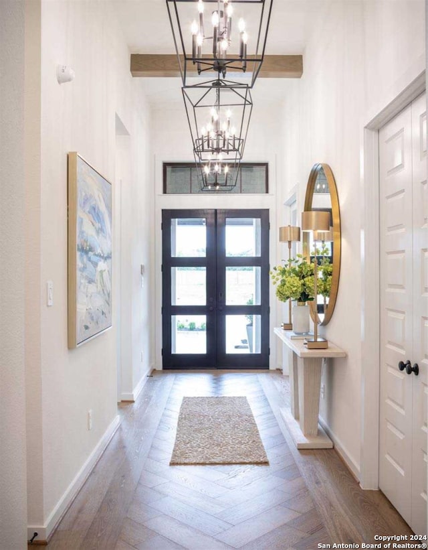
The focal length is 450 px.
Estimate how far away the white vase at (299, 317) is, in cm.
407.4
